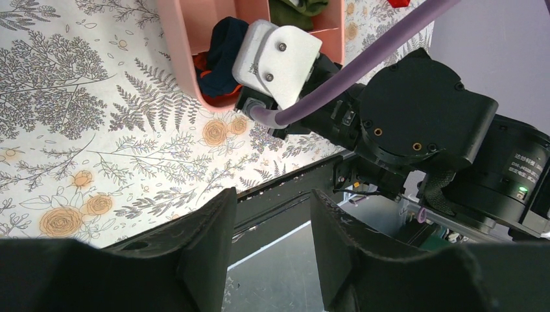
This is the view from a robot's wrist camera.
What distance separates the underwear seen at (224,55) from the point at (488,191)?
It's about 0.256 metres.
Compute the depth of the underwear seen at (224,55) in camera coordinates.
Its depth is about 0.283 metres.
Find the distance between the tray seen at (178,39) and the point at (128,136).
Approximately 0.135 metres.
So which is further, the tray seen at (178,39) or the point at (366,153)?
Probably the tray seen at (178,39).
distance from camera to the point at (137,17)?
0.309 metres or so.
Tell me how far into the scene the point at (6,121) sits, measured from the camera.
Its depth is about 0.268 metres.
